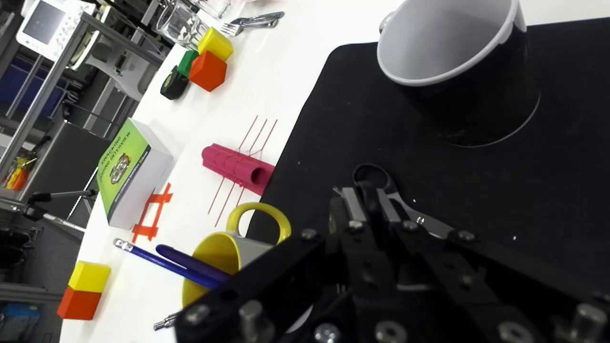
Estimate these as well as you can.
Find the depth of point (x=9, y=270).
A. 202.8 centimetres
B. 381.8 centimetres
B
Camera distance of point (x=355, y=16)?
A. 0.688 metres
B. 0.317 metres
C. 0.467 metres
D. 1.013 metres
C
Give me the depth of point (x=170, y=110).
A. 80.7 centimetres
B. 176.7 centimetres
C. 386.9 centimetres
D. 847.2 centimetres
A
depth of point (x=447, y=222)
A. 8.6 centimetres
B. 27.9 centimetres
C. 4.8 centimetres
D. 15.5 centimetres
B
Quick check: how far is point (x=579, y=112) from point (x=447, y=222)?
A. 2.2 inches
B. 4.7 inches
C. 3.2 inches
B
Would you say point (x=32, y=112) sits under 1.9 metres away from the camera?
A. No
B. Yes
B
